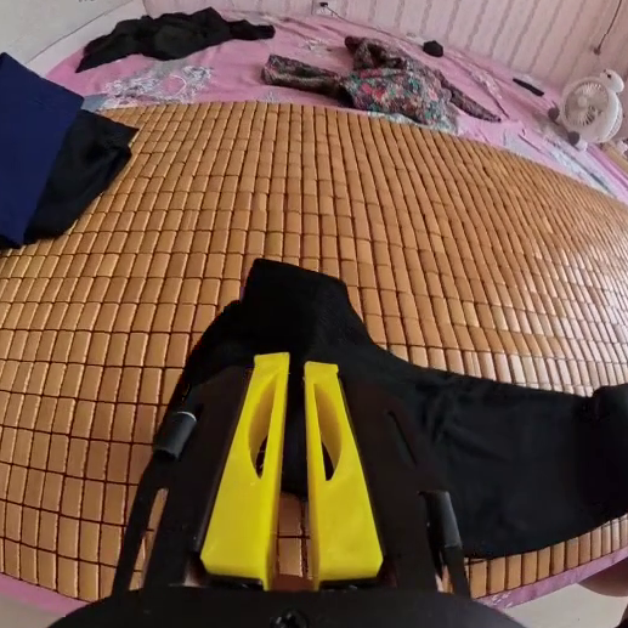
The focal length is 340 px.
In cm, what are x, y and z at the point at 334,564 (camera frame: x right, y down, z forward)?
(0.4, 4.9, 5.5)

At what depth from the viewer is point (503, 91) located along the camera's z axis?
1007mm

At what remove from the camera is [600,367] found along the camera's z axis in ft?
1.383

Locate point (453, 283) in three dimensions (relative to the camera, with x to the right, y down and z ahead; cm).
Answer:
(19.2, -4.5, 45.0)

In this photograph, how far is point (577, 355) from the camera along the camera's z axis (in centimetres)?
42.6

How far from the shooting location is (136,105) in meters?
0.623

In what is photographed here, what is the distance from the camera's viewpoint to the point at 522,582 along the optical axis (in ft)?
0.834

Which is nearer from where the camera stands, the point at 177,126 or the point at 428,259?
the point at 428,259

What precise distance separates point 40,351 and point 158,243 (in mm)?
199

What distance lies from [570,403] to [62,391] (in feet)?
1.994

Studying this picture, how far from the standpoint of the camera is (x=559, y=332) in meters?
0.446

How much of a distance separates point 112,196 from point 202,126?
0.769 ft

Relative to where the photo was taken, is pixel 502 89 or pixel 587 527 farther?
pixel 502 89

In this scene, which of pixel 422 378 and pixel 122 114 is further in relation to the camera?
pixel 122 114

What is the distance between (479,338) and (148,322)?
15.66 inches

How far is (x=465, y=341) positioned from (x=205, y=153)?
493 millimetres

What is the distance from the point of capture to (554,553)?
0.271 metres

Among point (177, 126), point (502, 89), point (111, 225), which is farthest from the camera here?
point (502, 89)

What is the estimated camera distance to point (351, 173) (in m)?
0.542

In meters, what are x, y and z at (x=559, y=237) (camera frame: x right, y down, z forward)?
(0.484, -0.164, 0.573)

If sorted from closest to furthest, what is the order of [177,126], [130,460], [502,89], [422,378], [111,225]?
[130,460], [422,378], [111,225], [177,126], [502,89]

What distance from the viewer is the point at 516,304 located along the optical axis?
456 millimetres

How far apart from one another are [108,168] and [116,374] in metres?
0.351
